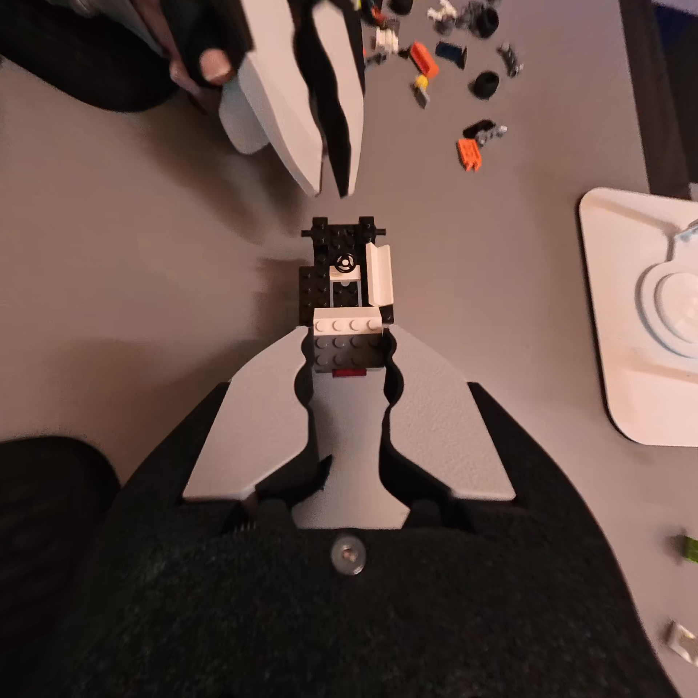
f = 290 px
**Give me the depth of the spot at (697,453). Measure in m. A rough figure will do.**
0.23m.

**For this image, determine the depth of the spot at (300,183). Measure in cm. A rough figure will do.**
15cm.

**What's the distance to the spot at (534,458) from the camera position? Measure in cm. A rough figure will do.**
7cm.

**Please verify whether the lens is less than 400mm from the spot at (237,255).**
Yes.

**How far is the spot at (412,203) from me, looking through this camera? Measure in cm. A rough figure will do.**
24cm.

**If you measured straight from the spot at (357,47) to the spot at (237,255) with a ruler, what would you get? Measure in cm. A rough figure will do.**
14cm.

